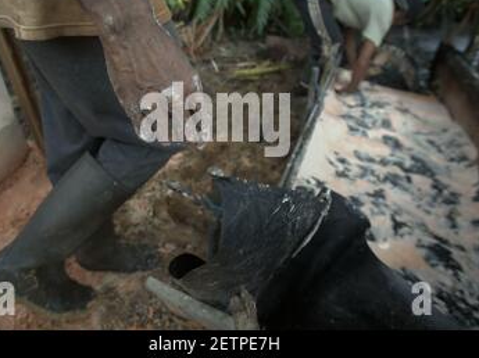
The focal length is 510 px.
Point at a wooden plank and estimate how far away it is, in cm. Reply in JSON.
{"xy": [20, 81], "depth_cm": 173.2}
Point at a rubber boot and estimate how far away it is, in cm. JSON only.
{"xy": [59, 239], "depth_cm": 122.6}
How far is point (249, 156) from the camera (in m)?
2.18
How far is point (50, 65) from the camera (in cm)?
107.8
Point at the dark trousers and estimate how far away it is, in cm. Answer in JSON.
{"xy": [88, 113], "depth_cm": 112.1}
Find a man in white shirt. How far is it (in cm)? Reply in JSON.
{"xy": [349, 11], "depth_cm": 289.2}
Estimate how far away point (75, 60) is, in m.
1.06
